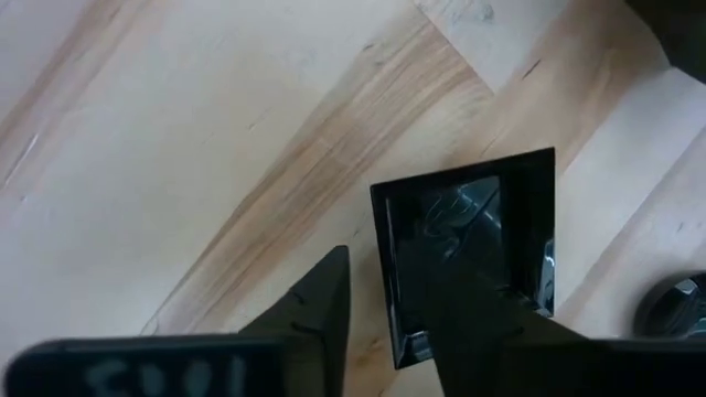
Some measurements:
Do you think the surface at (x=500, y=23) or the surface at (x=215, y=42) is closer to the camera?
the surface at (x=215, y=42)
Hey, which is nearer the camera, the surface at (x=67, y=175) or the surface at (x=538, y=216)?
the surface at (x=67, y=175)
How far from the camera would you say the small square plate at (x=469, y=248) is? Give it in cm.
11.8 cm
